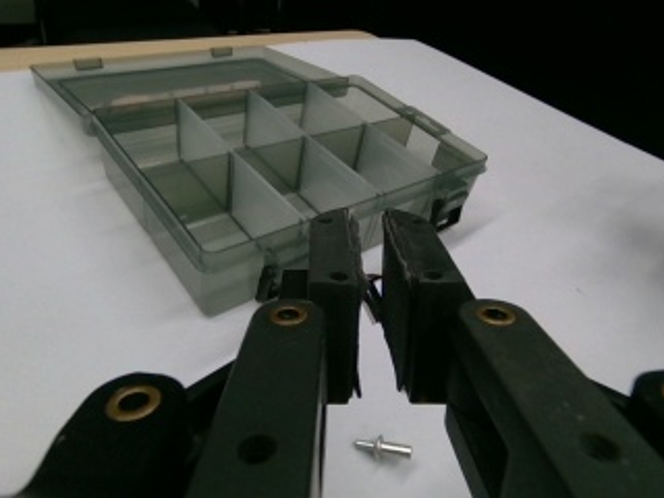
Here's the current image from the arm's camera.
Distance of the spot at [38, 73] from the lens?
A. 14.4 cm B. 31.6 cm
B.
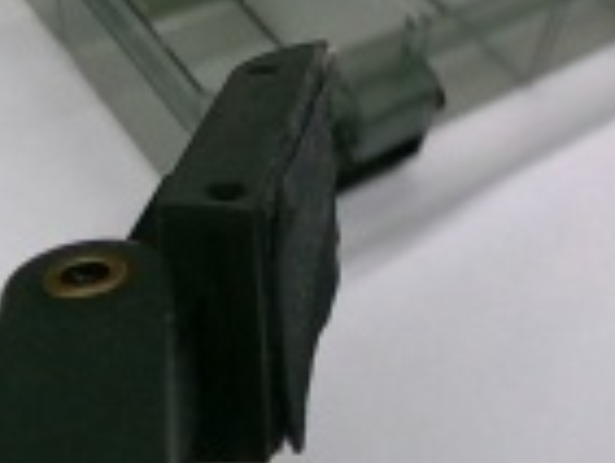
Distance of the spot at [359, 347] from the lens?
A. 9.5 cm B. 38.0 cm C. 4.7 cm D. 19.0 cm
D.
